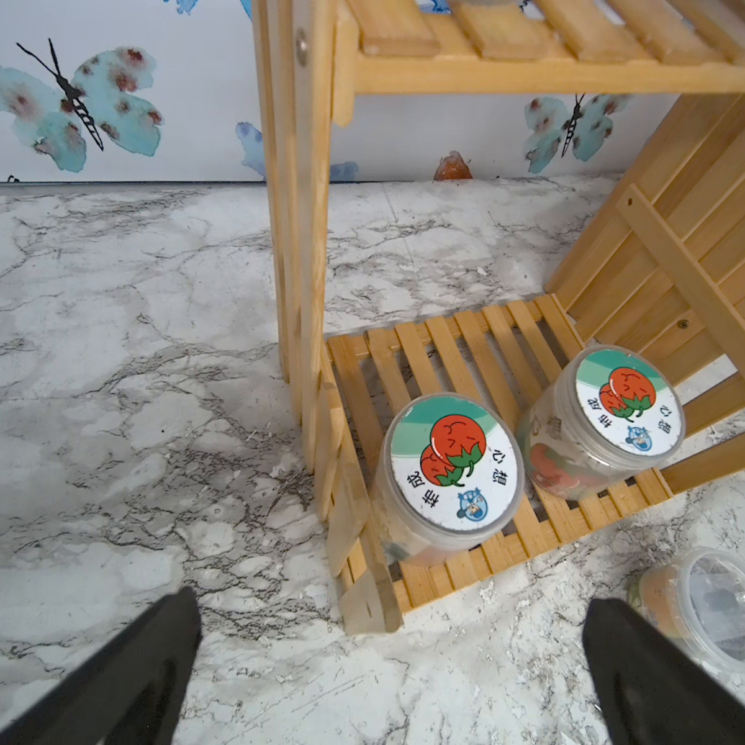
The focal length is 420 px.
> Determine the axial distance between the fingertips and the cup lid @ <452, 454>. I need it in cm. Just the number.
13.2
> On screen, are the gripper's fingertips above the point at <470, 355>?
no
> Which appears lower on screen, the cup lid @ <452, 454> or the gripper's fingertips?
the gripper's fingertips
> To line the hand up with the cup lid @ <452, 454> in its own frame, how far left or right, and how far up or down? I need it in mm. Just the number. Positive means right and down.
+36, +55
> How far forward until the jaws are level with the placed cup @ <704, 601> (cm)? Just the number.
12.3
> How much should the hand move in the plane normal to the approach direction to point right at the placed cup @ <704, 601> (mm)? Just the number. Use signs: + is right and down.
+210, +160
